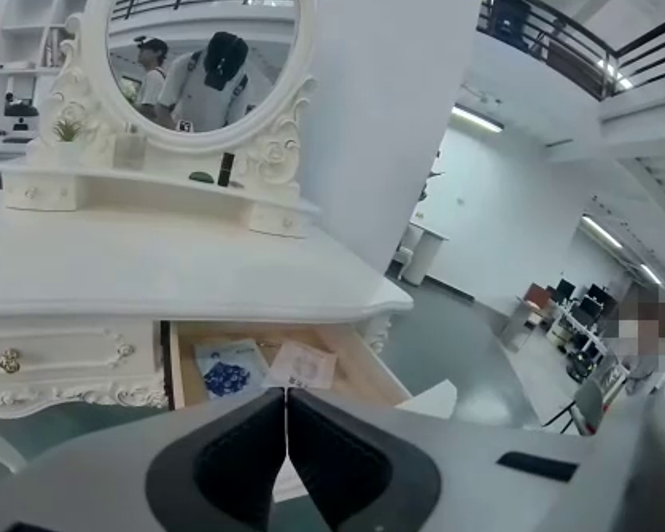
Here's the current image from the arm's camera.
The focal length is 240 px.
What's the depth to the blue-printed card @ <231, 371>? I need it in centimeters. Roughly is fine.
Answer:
33 cm
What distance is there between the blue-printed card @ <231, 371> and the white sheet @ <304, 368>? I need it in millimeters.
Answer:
131 mm
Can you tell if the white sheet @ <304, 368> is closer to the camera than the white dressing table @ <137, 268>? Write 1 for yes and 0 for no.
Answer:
0
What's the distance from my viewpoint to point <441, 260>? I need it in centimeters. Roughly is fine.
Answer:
378 cm
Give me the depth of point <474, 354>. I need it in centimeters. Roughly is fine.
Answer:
232 cm
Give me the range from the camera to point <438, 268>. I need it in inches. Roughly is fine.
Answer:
150 in
